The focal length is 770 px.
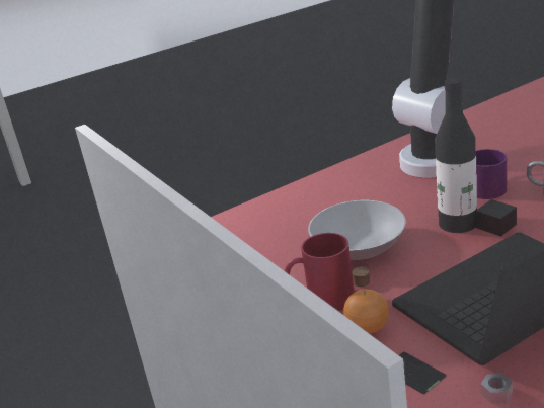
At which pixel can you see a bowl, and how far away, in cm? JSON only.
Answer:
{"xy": [362, 226], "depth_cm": 154.1}

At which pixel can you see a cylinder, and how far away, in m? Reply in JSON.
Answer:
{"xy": [361, 276], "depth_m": 1.369}

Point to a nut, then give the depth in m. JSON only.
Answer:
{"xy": [496, 383], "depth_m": 1.104}

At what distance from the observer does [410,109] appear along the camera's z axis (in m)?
1.66

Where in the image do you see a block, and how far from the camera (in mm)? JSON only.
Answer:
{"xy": [495, 218], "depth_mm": 1444}

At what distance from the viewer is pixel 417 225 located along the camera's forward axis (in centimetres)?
153.6

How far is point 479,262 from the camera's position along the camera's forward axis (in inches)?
53.90

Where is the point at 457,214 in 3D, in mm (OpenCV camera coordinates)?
(358, 20, 1468)

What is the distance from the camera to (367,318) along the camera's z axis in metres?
1.22

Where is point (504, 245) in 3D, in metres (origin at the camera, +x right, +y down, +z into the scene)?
(0.432, 0.077, 1.405)

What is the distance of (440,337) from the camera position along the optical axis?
121.8 cm

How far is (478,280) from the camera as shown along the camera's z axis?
1322mm

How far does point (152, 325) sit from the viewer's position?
153.1 cm

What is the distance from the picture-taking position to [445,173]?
1437 mm
